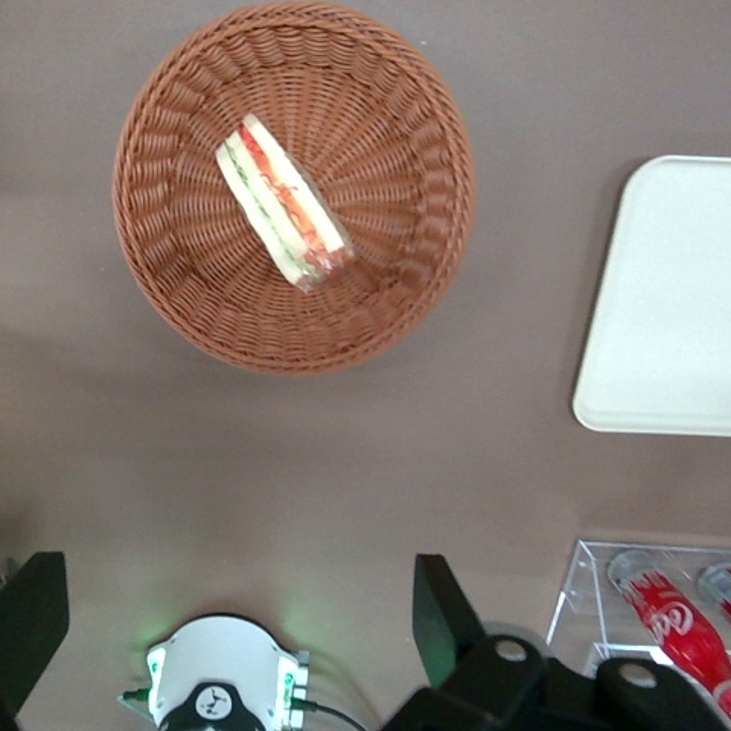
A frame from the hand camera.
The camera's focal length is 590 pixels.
### Which way and how far, horizontally and vertically, to line the fingers up with the sandwich?
right: 0.9 cm / up: 13.1 cm

### Along the gripper's pointing direction, how far is the fingertip plane from the sandwich?
29.9 cm

